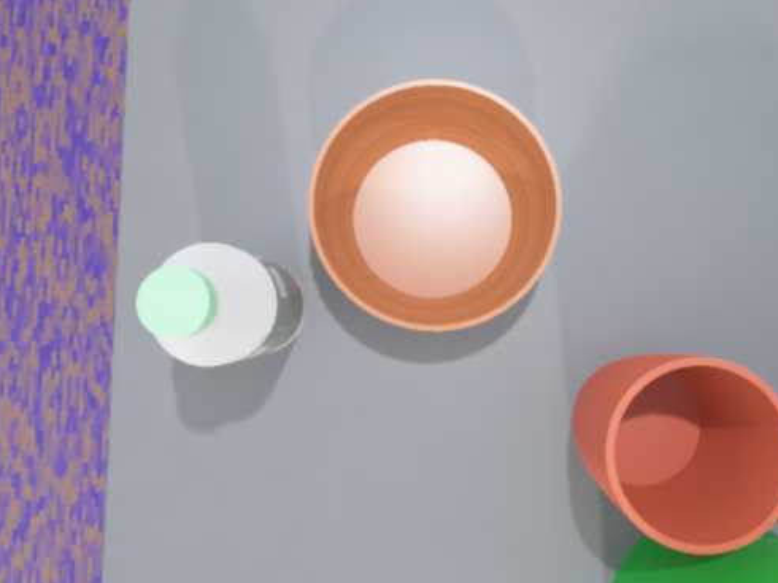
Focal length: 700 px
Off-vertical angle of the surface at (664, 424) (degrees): 90
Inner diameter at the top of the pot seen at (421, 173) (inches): 5.4
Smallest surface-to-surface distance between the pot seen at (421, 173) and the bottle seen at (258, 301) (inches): 0.9
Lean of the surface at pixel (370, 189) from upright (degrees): 89
